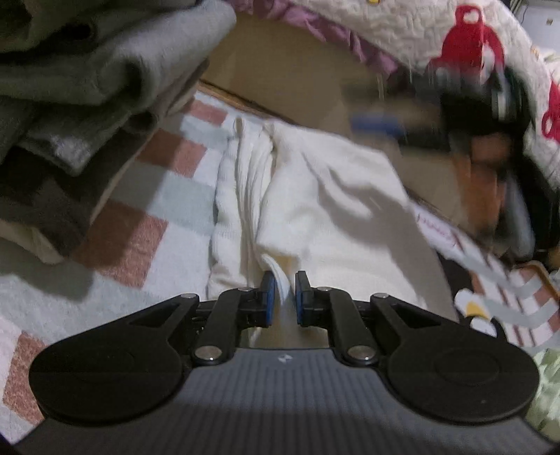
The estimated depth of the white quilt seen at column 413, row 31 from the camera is thirty-five centimetres.
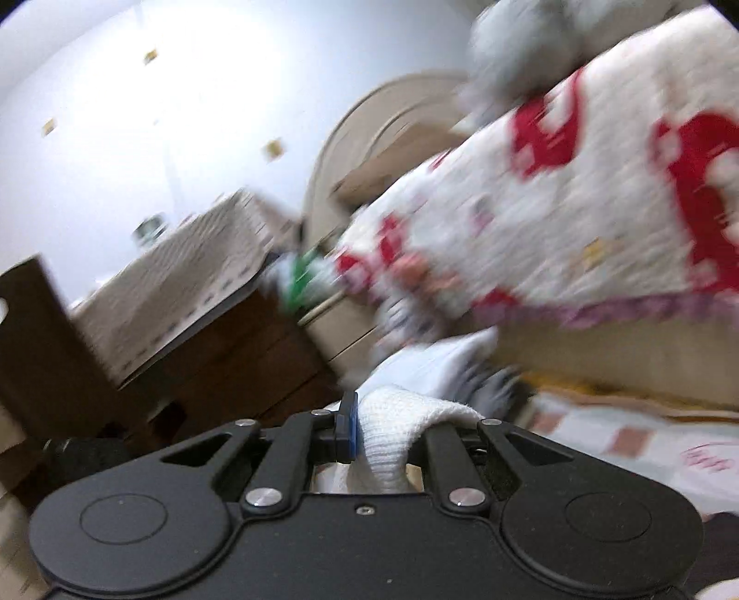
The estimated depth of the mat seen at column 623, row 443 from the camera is forty-three centimetres.
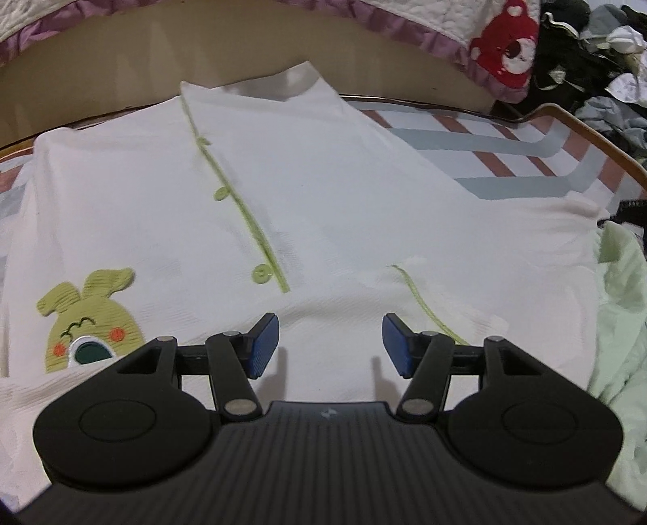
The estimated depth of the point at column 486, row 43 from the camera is forty-six centimetres.
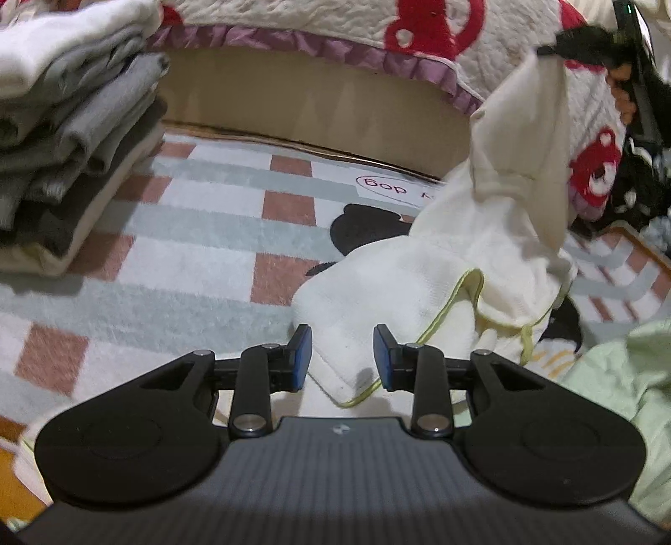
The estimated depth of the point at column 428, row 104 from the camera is fifty-six centimetres.
